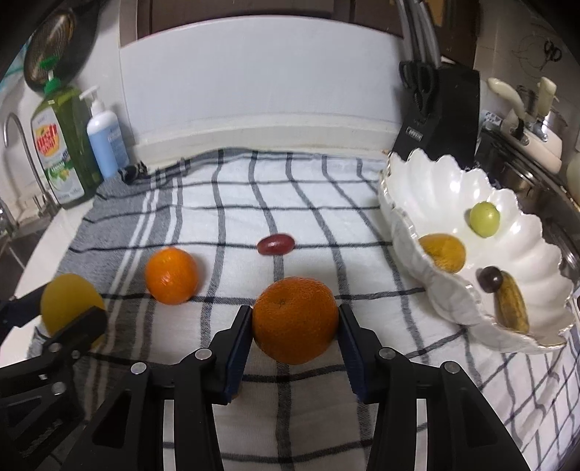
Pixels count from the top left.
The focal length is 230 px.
deeper of the spot at (325, 409) and the spot at (399, 340): the spot at (399, 340)
the spot at (214, 136) depth (from camera): 0.361 meters
camera-nearest of the spot at (381, 355) and the spot at (233, 162): the spot at (381, 355)
the spot at (485, 240) distance to camera: 0.228 meters
the spot at (356, 331) camera depth: 0.086 meters
true distance the spot at (233, 162) to the spot at (325, 409): 0.332 meters
3D dist the spot at (214, 136) to the spot at (356, 331): 0.385 meters
